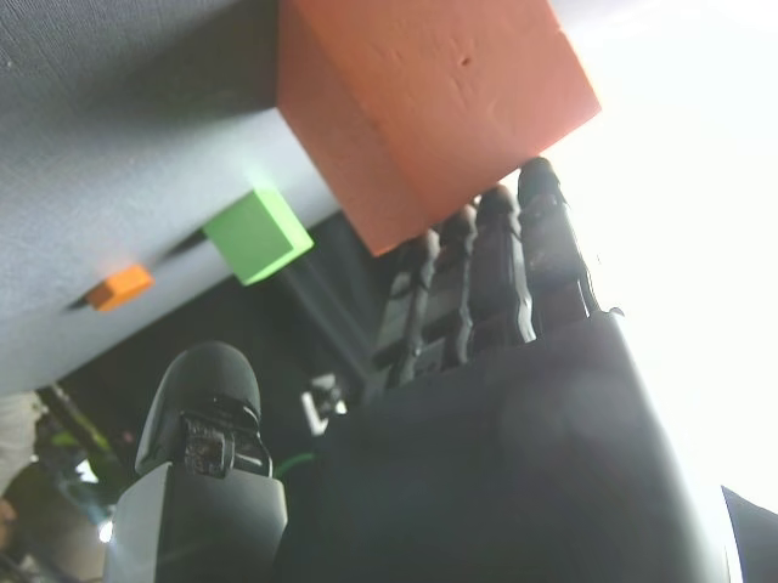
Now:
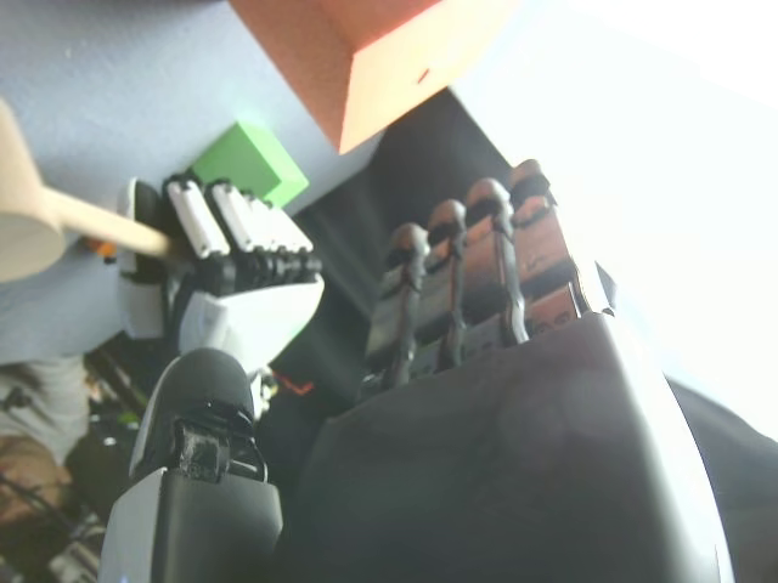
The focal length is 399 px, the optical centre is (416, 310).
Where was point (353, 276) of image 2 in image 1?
[331, 311]
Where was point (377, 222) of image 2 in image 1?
[357, 260]
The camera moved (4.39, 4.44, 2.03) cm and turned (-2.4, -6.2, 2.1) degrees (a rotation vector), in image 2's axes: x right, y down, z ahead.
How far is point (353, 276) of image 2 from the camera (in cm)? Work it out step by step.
Match in image 1: (331, 311)
Lens distortion: small
Without the rotation = (331, 311) rotated by (2.4, 6.2, -2.1) degrees = (375, 297)
Parallax in x = 375 − 353 = 22 px
Pixels from centre = 375 − 416 = -41 px
Depth = (focal length × move right − pixels from centre × move ahead) ÷ parallax = (399 × 4.39 − (-41) × 2.03) ÷ 22 = (1751.61 − (-83.23)) ÷ 22 = 1834.84 ÷ 22 = 83.4 cm
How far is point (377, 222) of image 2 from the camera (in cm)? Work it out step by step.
Match in image 1: (357, 260)
Lens distortion: small
Without the rotation = (357, 260) rotated by (2.4, 6.2, -2.1) degrees = (398, 245)
Parallax in y = 245 − 222 = 23 px
Pixels from centre = 245 − 310 = -65 px
Depth = (focal length × move down − pixels from centre × move ahead) ÷ parallax = (399 × 4.44 − (-65) × 2.03) ÷ 23 = (1771.56 − (-131.95)) ÷ 23 = 1903.51 ÷ 23 = 82.8 cm
